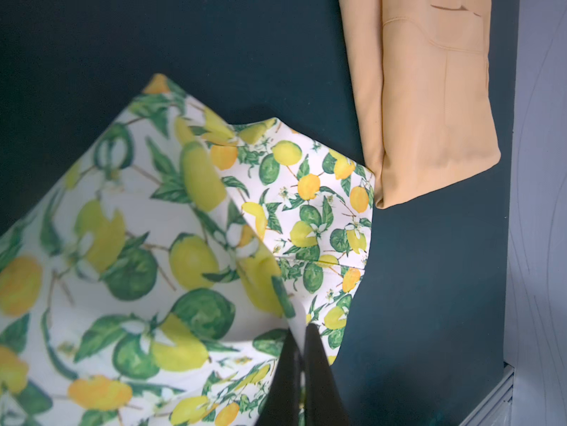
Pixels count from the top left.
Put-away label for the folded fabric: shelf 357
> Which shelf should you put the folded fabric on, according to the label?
Shelf 357
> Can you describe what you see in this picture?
A white fabric printed with lemons, oranges and green leaves is at the tips of a dark gripper above a dark surface, with a folded light orange fabric lying nearby.
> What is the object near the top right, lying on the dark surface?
A folded piece of light orange fabric
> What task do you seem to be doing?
Folding or handling fabric
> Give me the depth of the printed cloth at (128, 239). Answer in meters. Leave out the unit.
0.113
